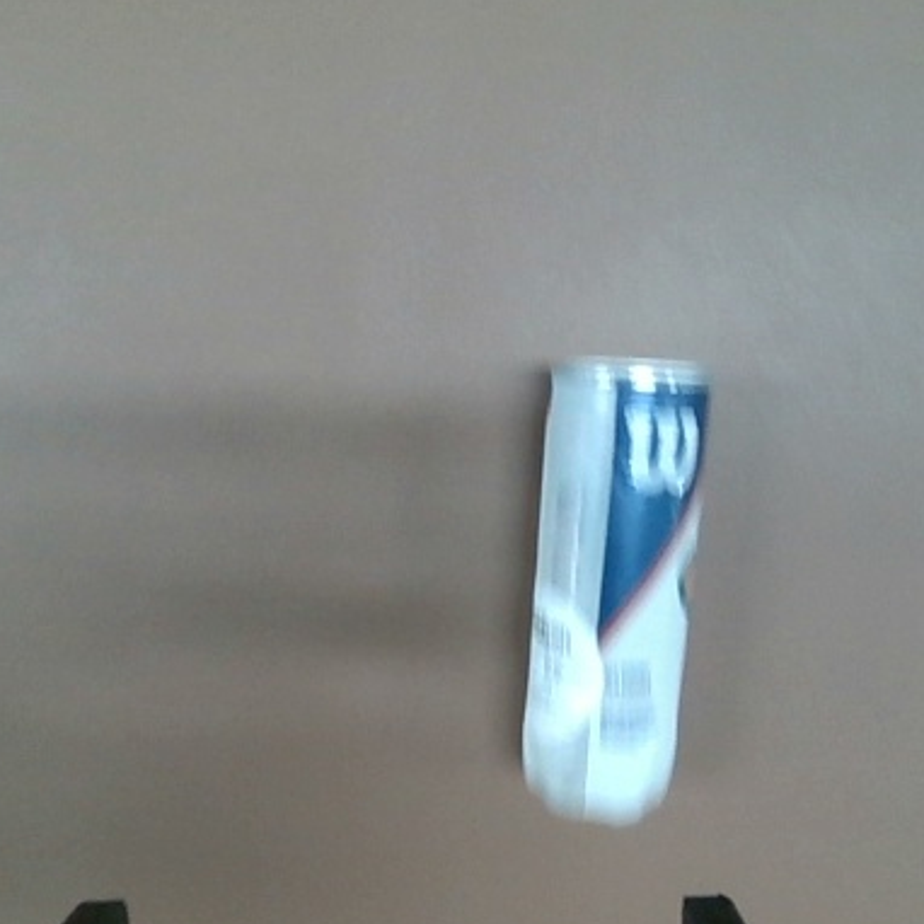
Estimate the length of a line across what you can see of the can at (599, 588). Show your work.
Physical size ≈ 6.8 cm
Opposite edges: (536, 584), (688, 595)
Size in pixels = sqrt((688 - 536)^2 + (595 - 584)^2) = 152 px
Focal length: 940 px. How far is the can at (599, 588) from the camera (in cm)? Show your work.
Distance from the camera = focal length * physical size / size in pixels = 940 * 6.8 / 152 = 42.1 cm
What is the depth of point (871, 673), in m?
0.482
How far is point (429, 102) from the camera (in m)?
0.442
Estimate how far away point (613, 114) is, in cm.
43.5
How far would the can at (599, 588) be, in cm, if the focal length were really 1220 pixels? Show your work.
Distance from the camera = focal length * physical size / size in pixels = 1220 * 6.8 / 152 = 54.6 cm
